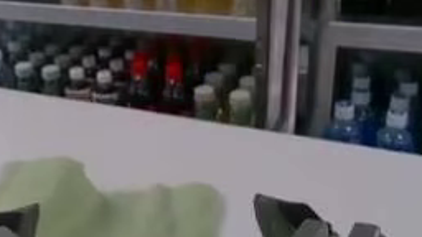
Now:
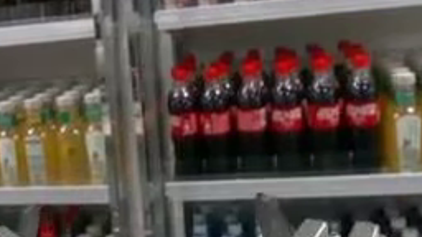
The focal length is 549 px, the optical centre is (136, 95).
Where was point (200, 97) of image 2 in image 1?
out of view
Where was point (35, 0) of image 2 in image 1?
out of view
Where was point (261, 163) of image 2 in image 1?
out of view
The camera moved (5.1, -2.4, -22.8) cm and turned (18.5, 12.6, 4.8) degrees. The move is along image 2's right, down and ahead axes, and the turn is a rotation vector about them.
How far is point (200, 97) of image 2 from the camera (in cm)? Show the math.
Same point in image 1: out of view, so can't triangulate
Estimated depth ≈ 113.1 cm
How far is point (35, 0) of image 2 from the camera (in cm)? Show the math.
Same point in image 1: out of view, so can't triangulate
Estimated depth ≈ 122.9 cm
